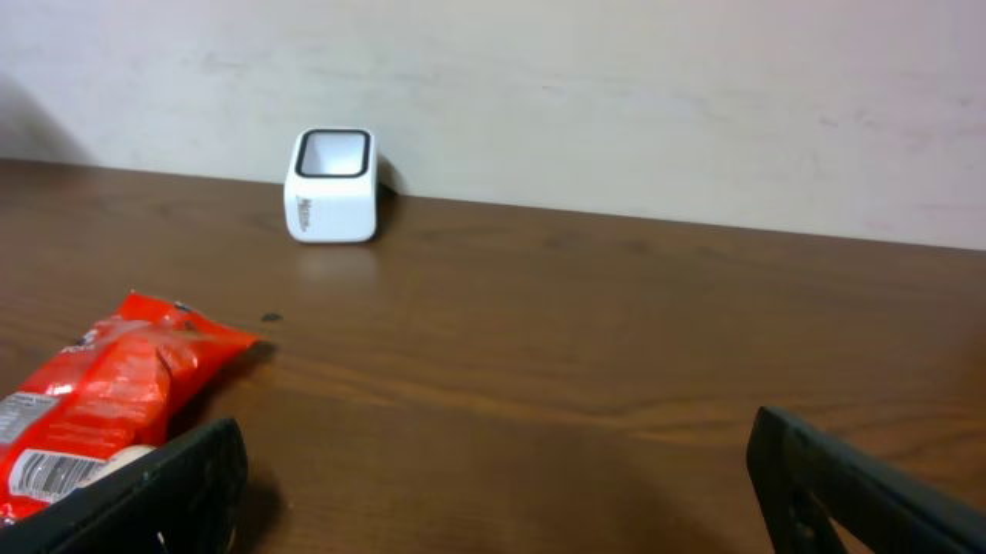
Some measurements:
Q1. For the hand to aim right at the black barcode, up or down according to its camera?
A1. Down.

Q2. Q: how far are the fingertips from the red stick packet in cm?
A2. 27.2 centimetres.

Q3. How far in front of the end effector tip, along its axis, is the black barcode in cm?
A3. 9.9 centimetres.

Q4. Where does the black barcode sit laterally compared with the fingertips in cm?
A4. 20.8 centimetres to the left.

